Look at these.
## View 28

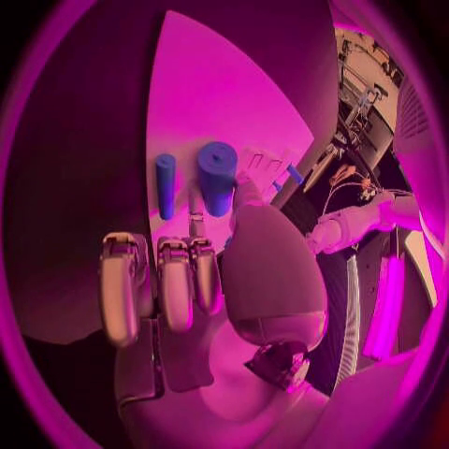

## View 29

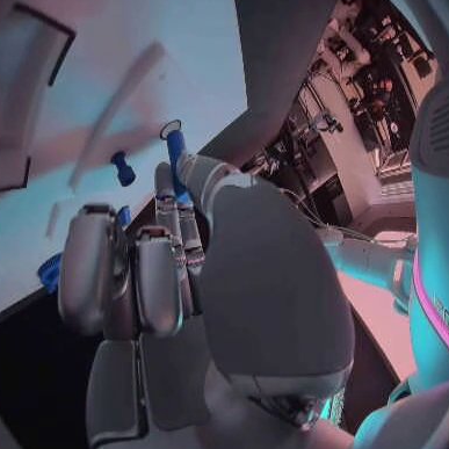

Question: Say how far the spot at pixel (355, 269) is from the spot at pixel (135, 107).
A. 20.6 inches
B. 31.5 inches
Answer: A. 20.6 inches

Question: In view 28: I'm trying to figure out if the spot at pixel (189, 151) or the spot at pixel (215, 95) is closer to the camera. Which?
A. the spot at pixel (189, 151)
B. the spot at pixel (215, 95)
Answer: B. the spot at pixel (215, 95)

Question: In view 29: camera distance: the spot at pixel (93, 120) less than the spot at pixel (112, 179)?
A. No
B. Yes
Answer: B. Yes

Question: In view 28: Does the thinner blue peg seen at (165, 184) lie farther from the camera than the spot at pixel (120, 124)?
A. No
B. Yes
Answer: B. Yes

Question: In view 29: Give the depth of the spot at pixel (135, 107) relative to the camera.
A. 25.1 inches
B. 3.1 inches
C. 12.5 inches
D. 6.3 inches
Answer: B. 3.1 inches

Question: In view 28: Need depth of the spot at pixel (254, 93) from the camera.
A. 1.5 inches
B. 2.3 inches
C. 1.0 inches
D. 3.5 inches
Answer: D. 3.5 inches

